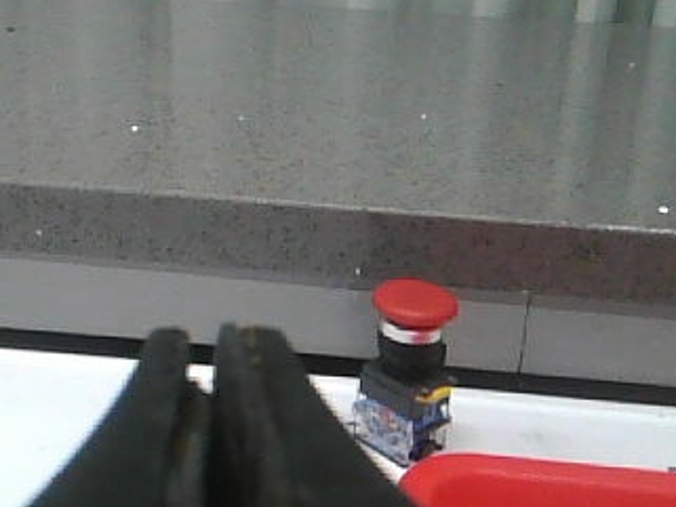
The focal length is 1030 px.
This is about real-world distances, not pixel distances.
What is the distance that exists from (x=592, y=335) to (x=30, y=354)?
299mm

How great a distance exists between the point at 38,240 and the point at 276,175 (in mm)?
134

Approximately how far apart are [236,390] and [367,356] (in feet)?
1.539

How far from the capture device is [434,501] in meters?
0.431

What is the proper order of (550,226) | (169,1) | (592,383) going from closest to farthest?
(550,226), (592,383), (169,1)

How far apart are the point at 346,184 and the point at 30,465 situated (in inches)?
8.70

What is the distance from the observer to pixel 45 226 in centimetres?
53.6

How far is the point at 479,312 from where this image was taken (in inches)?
22.19

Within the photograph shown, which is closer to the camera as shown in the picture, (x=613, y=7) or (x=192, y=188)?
(x=192, y=188)

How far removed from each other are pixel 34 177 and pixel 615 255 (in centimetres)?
30.0

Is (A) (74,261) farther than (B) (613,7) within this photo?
No

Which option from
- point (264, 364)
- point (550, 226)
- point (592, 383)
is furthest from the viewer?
point (592, 383)

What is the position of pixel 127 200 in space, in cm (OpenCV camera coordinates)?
(-10.9, -2.7, 52.9)

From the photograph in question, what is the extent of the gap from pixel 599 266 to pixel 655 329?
5.3 cm

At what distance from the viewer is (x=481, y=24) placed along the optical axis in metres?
1.104

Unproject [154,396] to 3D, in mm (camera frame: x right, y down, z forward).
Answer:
(-18, 14, 103)

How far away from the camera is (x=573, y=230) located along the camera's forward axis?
53.3 centimetres

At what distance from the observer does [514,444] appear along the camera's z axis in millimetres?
521

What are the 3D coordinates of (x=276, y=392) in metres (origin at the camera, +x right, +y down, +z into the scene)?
(-0.006, 0.014, 0.104)

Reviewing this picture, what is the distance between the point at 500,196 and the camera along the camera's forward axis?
0.563m

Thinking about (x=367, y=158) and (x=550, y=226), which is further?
(x=367, y=158)

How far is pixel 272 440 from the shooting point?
3.65 inches

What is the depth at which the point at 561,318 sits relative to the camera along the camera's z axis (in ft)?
1.852
